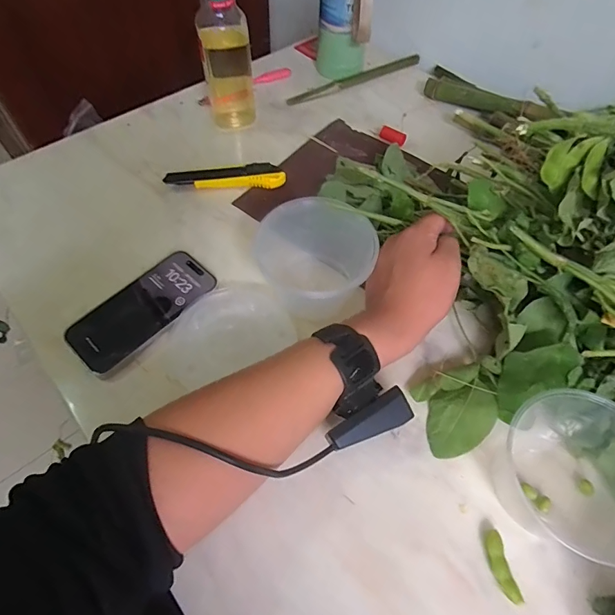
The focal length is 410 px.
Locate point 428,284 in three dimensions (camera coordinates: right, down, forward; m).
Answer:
(0.098, -0.019, 0.330)

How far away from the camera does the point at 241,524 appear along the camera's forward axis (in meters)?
0.306

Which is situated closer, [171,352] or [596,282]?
[596,282]

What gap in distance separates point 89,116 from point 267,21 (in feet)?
1.466

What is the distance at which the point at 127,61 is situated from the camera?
869 mm

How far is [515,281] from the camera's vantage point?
352mm

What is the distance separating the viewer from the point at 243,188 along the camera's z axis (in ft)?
1.707

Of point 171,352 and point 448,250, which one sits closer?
point 448,250

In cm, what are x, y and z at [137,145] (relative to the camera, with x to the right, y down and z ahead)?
(-23.6, -22.5, 56.4)

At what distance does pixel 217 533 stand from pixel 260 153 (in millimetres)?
465

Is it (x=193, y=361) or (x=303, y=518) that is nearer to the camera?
(x=303, y=518)

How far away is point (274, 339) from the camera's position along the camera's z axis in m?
0.393

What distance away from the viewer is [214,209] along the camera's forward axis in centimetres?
50.2

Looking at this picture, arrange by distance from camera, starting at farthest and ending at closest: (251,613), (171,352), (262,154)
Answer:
1. (262,154)
2. (171,352)
3. (251,613)

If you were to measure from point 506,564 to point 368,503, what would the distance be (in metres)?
0.107

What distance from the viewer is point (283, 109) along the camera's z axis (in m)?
0.623

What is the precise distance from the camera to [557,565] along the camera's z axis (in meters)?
0.306

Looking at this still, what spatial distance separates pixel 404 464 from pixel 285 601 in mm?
136

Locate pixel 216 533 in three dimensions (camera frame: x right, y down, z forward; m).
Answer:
(-0.067, 0.167, 0.300)

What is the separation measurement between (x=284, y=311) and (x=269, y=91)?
424mm

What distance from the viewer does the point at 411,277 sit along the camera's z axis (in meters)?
0.333

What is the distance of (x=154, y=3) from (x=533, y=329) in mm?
959

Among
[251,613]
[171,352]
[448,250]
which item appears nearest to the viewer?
[251,613]
